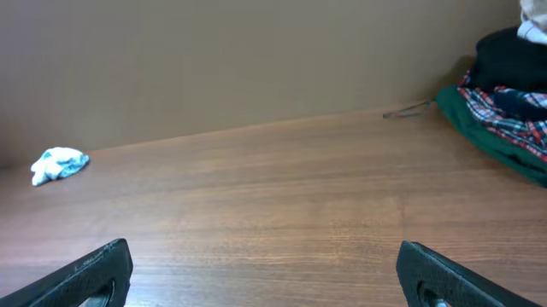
lens-to-spot at pixel (376, 151) distance (metres):
0.444
depth of the spot at pixel (227, 208) (metres):
0.410
the spot at pixel (514, 82) z distance from camera (metres):
0.331
